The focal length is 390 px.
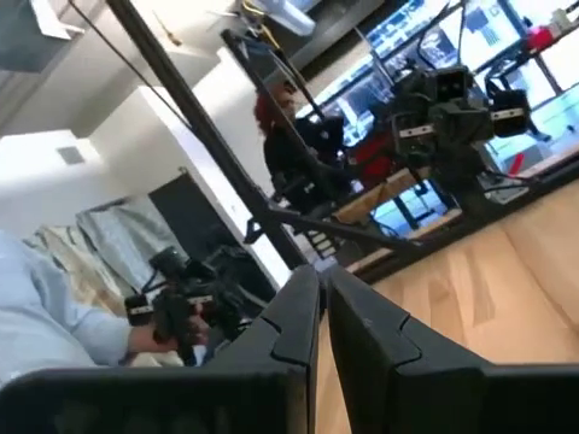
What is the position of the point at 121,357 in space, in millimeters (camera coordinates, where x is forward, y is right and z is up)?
(726, -309, -258)

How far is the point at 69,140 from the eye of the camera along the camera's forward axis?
3939 millimetres

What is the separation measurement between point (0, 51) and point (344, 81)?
3093mm

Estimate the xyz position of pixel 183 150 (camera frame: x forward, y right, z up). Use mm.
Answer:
(3799, -1013, 643)

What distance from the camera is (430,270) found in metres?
0.68

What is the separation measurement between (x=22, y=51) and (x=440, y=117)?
3.12 metres

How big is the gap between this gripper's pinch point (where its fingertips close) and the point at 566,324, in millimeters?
380

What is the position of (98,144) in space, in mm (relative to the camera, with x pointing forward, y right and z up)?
(4073, -1972, 753)

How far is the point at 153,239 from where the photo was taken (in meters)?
3.32

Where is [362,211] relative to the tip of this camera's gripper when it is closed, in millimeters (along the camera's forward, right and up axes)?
(1769, 335, 44)

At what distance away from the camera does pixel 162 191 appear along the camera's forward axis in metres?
3.57

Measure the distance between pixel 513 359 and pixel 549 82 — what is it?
400.6 centimetres

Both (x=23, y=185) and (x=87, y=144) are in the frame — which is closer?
(x=23, y=185)

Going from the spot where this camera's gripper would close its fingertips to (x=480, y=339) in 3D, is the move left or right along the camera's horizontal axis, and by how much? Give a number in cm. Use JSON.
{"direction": "right", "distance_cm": 20.1}

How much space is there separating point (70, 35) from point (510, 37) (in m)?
3.95

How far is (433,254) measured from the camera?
726 millimetres

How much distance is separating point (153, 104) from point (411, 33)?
277.1 centimetres

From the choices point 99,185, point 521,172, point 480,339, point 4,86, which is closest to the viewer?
point 480,339

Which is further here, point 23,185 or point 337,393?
point 23,185

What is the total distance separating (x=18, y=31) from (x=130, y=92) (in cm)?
144.6

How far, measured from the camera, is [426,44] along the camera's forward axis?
13.493 ft

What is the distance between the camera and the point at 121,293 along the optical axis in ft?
9.05

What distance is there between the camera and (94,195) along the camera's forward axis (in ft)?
12.19

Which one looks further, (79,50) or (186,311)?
(79,50)

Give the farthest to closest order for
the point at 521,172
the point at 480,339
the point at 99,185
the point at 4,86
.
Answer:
the point at 99,185, the point at 4,86, the point at 521,172, the point at 480,339

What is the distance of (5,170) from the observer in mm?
3239

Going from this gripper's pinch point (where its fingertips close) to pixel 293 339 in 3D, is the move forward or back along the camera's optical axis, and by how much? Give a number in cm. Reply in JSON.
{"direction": "back", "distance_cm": 4.3}
